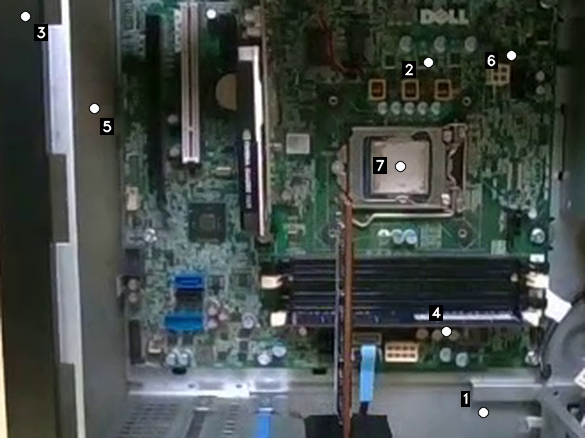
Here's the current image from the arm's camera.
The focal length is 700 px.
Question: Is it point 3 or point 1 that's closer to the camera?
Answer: Point 3

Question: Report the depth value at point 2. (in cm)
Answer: 39.1 cm

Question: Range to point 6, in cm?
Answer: 39.0 cm

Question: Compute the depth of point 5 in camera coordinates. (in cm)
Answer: 34.9 cm

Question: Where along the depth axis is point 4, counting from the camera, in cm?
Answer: 39.9 cm

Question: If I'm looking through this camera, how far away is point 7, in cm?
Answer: 39.2 cm

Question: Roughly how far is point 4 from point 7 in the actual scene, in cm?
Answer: 9.8 cm

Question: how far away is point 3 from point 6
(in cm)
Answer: 26.3 cm

